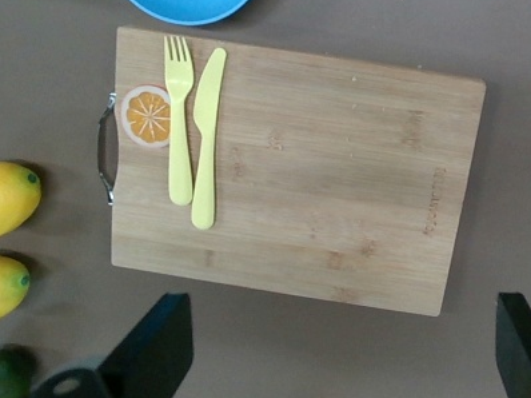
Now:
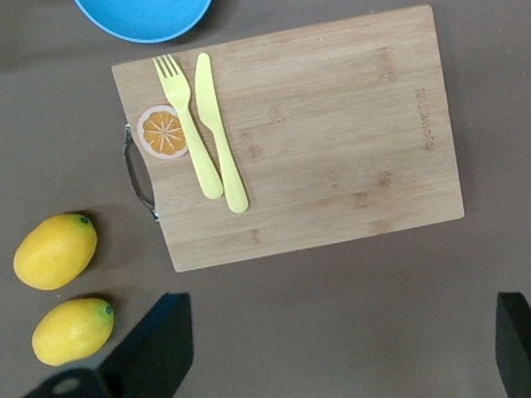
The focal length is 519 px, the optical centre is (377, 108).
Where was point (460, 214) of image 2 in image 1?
[435, 312]
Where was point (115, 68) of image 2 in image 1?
[121, 30]
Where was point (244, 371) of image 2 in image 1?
hidden
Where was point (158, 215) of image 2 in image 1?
[113, 199]
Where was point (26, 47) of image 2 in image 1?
out of view
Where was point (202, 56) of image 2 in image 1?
[218, 51]
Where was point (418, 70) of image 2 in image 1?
[446, 147]
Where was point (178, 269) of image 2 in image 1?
[114, 262]
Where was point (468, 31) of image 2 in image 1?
[515, 124]
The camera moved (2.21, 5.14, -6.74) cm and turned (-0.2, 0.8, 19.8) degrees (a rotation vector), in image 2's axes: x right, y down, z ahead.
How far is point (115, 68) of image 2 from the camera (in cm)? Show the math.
Match in image 1: (121, 30)
Lens distortion: small
Without the rotation = (121, 30) rotated by (0.2, -0.8, -19.8) degrees = (100, 121)
Parallax in y = 121 - 68 = 53 px
Pixels from centre = 121 - 108 = 13 px
Depth = (focal length * move down - pixels from centre * move ahead) / parallax = (519 * 5.14 - 13 * (-6.74)) / 53 = (2667.66 - (-87.62)) / 53 = 2755.28 / 53 = 52.0 cm
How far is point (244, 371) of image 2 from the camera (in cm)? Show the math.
Match in image 1: hidden, so can't triangulate
Depth: about 61.7 cm
